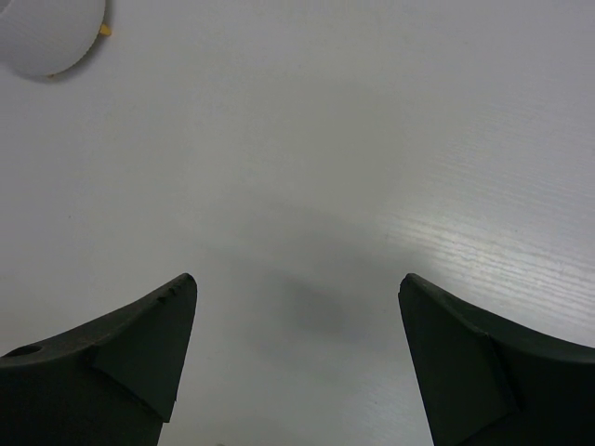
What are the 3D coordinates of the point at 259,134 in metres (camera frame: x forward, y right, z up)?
(0.333, -0.038, 0.083)

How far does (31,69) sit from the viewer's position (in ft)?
1.231

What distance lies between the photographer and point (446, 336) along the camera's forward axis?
0.101 m

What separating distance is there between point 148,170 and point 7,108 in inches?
8.89

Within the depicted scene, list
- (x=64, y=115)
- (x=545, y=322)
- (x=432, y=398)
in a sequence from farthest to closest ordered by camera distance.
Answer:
1. (x=64, y=115)
2. (x=545, y=322)
3. (x=432, y=398)

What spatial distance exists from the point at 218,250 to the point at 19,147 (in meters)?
0.292

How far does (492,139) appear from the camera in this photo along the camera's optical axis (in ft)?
0.906

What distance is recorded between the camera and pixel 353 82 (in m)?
0.312

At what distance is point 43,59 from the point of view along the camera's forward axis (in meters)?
0.365

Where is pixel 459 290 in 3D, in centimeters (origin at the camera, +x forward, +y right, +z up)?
(27.4, 11.8, -4.9)

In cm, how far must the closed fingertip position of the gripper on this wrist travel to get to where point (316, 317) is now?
16.4

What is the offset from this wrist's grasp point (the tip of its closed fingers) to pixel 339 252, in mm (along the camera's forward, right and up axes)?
(154, 33, 1)

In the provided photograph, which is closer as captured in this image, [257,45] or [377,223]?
[377,223]

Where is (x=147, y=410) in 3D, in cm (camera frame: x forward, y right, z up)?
(10.0, -4.3, -5.1)

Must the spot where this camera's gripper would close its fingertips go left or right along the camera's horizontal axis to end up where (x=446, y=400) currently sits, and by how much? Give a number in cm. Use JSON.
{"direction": "right", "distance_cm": 4.3}

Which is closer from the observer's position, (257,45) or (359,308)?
(359,308)

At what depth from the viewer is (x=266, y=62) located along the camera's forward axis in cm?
33.8

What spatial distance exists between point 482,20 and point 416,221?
0.167 meters

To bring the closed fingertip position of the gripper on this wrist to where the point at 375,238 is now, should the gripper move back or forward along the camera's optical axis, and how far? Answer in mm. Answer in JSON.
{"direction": "forward", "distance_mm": 146}

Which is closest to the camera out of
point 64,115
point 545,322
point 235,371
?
point 545,322

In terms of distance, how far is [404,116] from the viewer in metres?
0.297

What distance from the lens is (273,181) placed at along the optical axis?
1.065ft

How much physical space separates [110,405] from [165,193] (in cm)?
29.9

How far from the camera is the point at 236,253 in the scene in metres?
0.329

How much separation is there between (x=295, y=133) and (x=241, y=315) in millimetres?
168

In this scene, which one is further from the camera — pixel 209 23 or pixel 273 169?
pixel 209 23

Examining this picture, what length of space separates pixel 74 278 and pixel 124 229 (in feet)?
0.261
